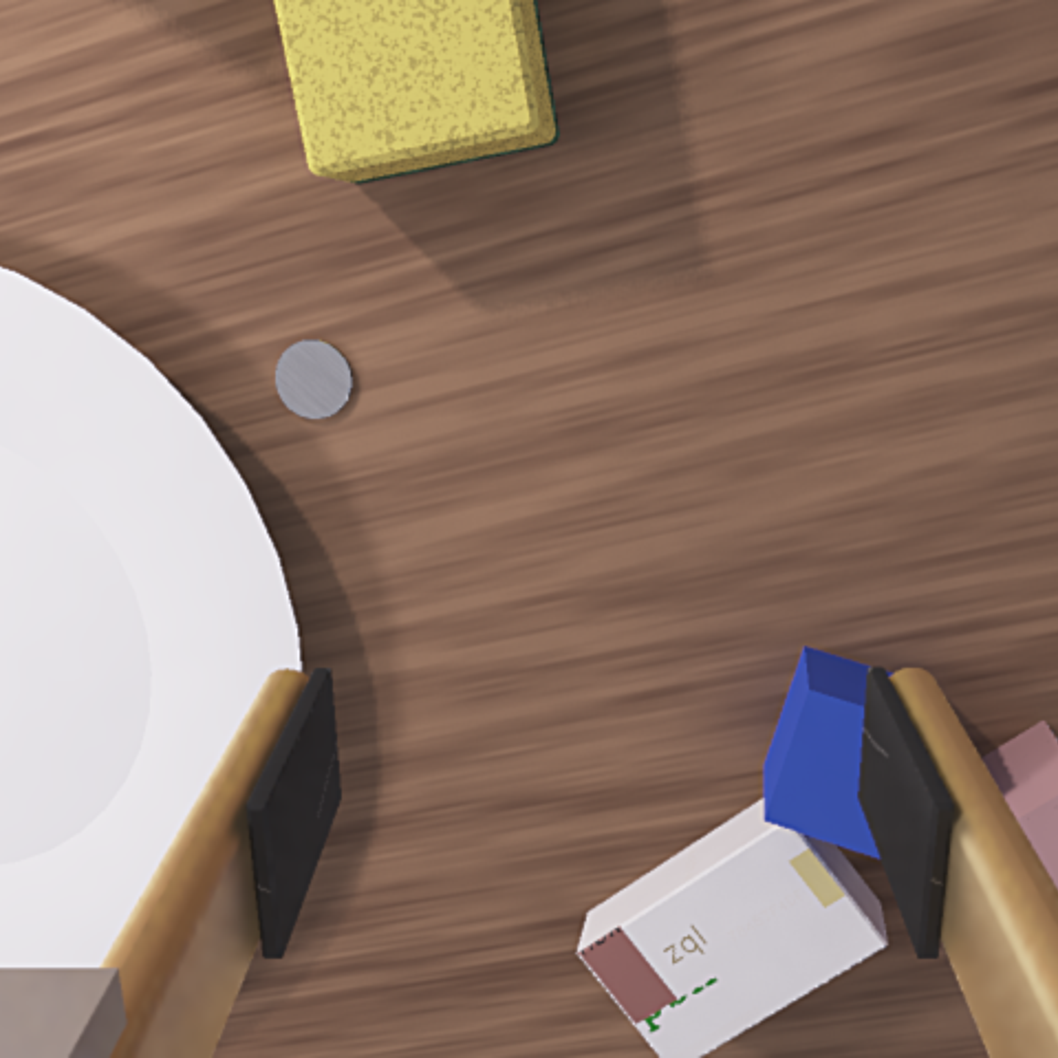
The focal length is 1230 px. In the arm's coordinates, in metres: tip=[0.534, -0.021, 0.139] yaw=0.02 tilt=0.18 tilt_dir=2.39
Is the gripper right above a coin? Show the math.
Coin: pixel (314, 378)
Spot straight below the gripper: (695, 468)
Error right in the image ≈ -0.110 m
Error up in the image ≈ 0.025 m
Image right, in the arm's axes = (cos(yaw), sin(yaw)) = (cos(0.02), sin(0.02)) = (1.000, 0.020)
Image up, in the arm's axes = (-sin(yaw), cos(yaw)) = (-0.020, 1.000)
Move = error right × image right + error up × image up = -0.110 × (1.000, 0.020) + 0.025 × (-0.020, 1.000) = (-0.111, 0.023) m
Goal = tip + move = (0.534, -0.021) + (-0.111, 0.023) = (0.423, 0.002) m
Distance to move = √((-0.111)² + 0.023²) = 0.113 m
Lined up (within 0.02 m)? 0.113 ≥ 0.02, so no
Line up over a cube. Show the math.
Cube: pixel (821, 754)
Spot straight below the gripper: (695, 468)
Error right in the image ≈ 0.036 m
Error up in the image ≈ -0.068 m
Image right, in the arm's axes = (cos(yaw), sin(yaw)) = (cos(0.02), sin(0.02)) = (1.000, 0.020)
Image up, in the arm's axes = (-sin(yaw), cos(yaw)) = (-0.020, 1.000)
Move = error right × image right + error up × image up = 0.036 × (1.000, 0.020) + (-0.068) × (-0.020, 1.000) = (0.037, -0.067) m
Goal = tip + move = (0.534, -0.021) + (0.037, -0.067) = (0.571, -0.088) m
Distance to move = √(0.037² + (-0.067)²) = 0.077 m
Lined up before moving (within 0.02 m)? 0.077 ≥ 0.02, so no
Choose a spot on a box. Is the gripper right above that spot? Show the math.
Box: pixel (730, 933)
Spot straight below the gripper: (695, 468)
Error right in the image ≈ 0.013 m
Error up in the image ≈ -0.128 m
Image right, in the arm's axes = (cos(yaw), sin(yaw)) = (cos(0.02), sin(0.02)) = (1.000, 0.020)
Image up, in the arm's axes = (-sin(yaw), cos(yaw)) = (-0.020, 1.000)
Move = error right × image right + error up × image up = 0.013 × (1.000, 0.020) + (-0.128) × (-0.020, 1.000) = (0.016, -0.128) m
Goal = tip + move = (0.534, -0.021) + (0.016, -0.128) = (0.550, -0.149) m
Distance to move = √(0.016² + (-0.128)²) = 0.129 m
Lined up (within 0.02 m)? 0.129 ≥ 0.02, so no
